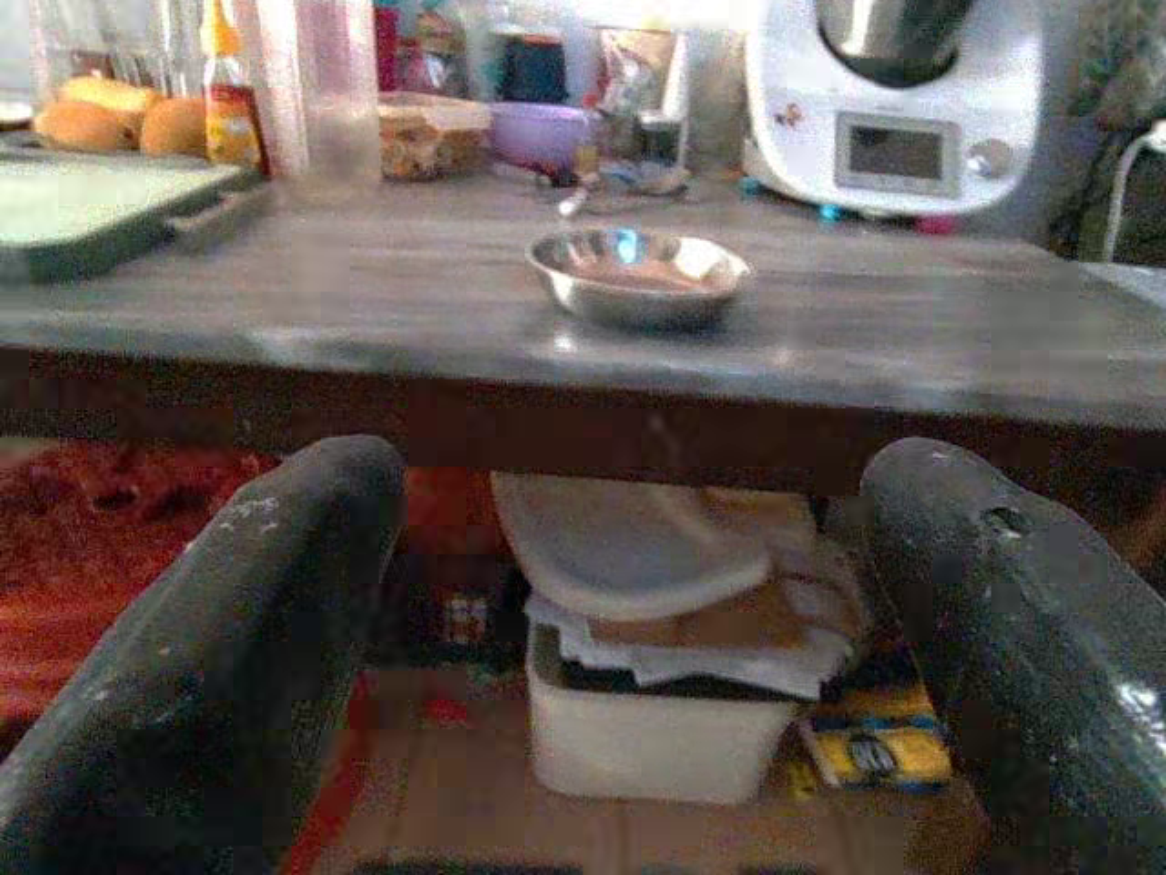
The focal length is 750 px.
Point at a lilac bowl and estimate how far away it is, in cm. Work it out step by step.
Position in the image: (536, 135)
Edges: (493, 134), (585, 139)
Span in pixels = sqrt((585 - 493)^2 + (139 - 134)^2) = 92 px
True span ≈ 9.7 cm
Depth = focal length * true span / span in pixels = 750 * 9.7 / 92 = 79.1 cm
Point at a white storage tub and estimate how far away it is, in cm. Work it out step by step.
Position in the image: (616, 746)
Edges: (530, 703), (766, 772)
Span in pixels = sqrt((766 - 530)^2 + (772 - 703)^2) = 246 px
True span ≈ 29.1 cm
Depth = focal length * true span / span in pixels = 750 * 29.1 / 246 = 88.7 cm
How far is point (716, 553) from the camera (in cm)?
87.3
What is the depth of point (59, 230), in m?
0.425
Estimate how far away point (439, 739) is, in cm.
94.5
